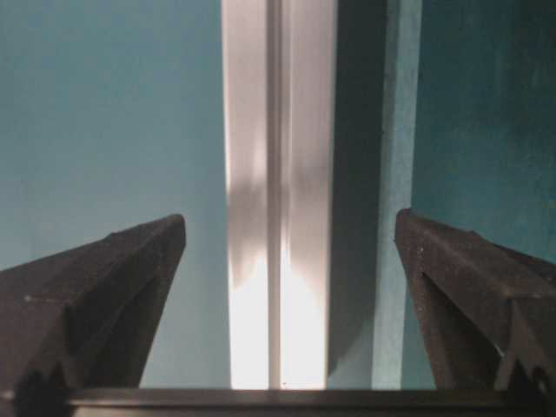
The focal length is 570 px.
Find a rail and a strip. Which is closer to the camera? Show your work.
Rail: pixel (278, 200), depth ~ 15.2 cm
Strip: pixel (395, 200), depth ~ 20.1 cm
Compare the depths: 15.2 < 20.1
Closer to the camera: rail
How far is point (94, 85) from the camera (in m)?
0.202
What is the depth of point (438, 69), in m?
0.187
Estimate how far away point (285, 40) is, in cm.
13.8
